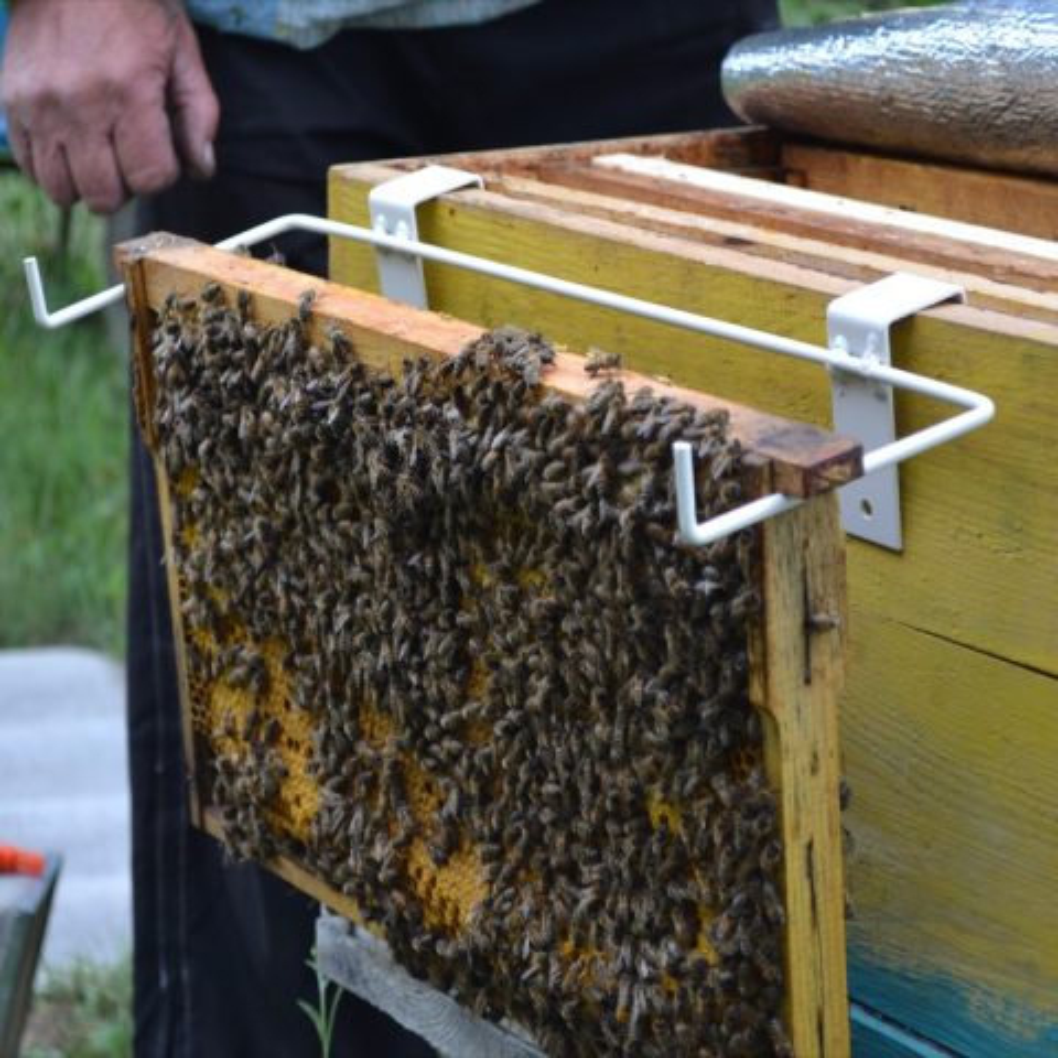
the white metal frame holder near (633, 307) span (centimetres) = 45
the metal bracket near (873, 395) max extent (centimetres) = 13
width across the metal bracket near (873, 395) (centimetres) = 3
